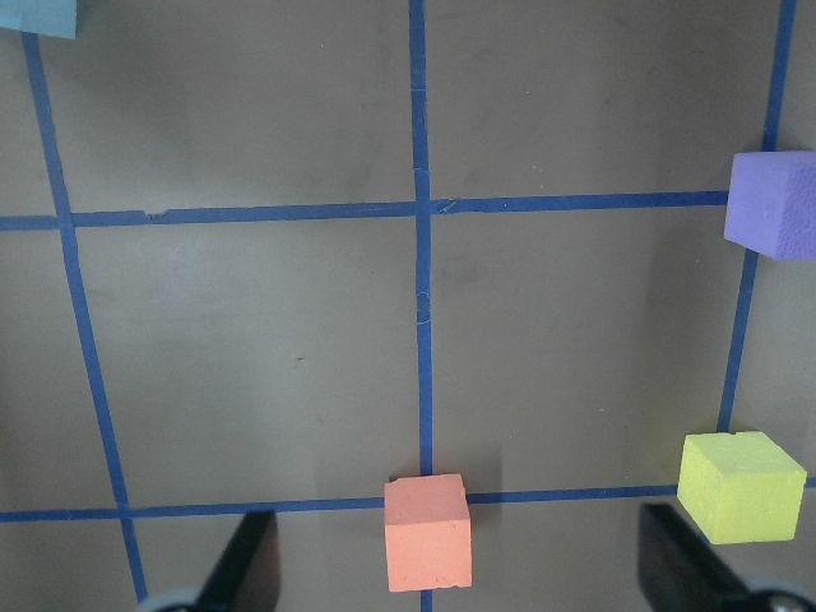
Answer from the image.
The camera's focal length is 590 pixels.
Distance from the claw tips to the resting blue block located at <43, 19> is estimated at 35.7 cm.
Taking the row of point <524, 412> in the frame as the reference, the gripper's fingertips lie below it.
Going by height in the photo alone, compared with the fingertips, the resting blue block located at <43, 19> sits higher.
